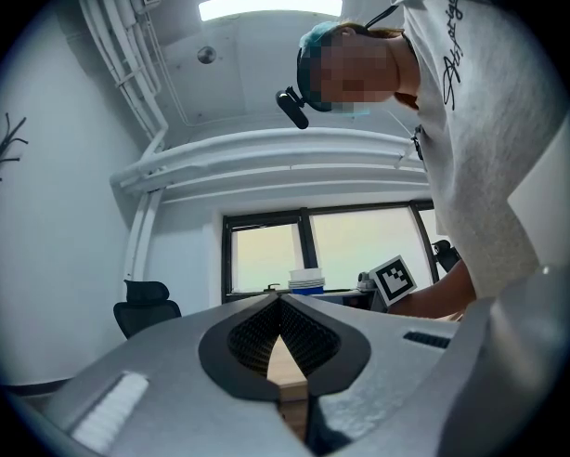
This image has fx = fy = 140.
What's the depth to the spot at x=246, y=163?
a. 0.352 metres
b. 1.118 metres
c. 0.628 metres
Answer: b
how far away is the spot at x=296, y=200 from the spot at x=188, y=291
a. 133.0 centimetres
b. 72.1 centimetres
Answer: a
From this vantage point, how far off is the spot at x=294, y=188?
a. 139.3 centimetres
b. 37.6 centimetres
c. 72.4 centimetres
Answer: a
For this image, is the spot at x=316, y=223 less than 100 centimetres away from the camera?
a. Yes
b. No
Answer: b
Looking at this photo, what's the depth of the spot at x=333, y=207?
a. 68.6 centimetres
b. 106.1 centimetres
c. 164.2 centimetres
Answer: c
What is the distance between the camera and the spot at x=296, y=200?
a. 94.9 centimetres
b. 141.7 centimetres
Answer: b
